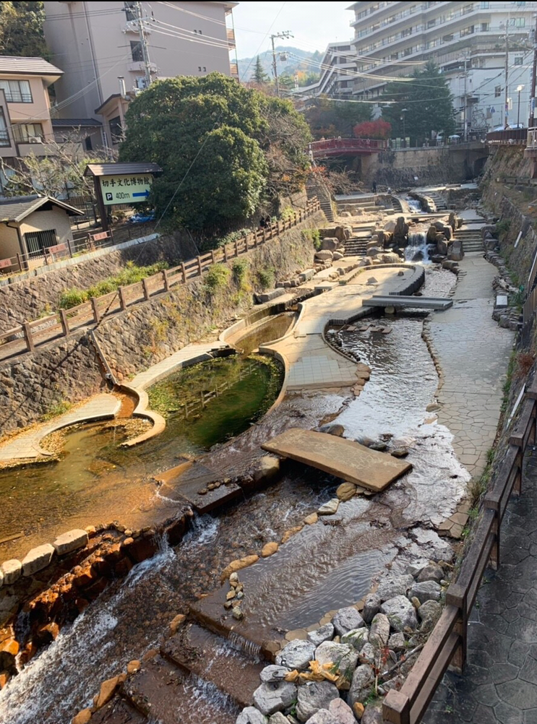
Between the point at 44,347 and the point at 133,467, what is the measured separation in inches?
222

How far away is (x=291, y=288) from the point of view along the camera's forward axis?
2642 cm

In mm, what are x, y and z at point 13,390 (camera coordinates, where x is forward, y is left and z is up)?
(14047, 7031, -787)

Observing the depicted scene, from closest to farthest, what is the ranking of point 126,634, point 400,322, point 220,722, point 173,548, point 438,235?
point 220,722 < point 126,634 < point 173,548 < point 400,322 < point 438,235

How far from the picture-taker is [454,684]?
15.5 feet

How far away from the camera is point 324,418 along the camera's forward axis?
13.0 m

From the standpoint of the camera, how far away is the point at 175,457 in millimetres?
12266

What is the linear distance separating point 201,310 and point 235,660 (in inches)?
624

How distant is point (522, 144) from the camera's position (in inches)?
1324

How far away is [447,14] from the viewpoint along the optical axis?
73062 millimetres

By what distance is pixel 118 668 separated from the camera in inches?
290

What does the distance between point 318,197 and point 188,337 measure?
25.7 meters

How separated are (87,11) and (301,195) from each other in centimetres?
2162

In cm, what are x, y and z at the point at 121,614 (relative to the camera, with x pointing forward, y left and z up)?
(827, 238, -410)

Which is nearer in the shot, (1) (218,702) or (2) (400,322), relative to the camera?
(1) (218,702)

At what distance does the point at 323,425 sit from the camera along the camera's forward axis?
1267 cm

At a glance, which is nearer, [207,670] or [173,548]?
[207,670]

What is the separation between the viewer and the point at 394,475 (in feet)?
33.2

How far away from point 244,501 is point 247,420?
3.85 meters

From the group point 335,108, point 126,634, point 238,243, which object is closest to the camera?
point 126,634

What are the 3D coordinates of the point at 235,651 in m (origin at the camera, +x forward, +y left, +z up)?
(7.09, 0.45, -4.02)

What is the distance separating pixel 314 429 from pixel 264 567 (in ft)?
15.0

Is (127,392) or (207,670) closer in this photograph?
(207,670)
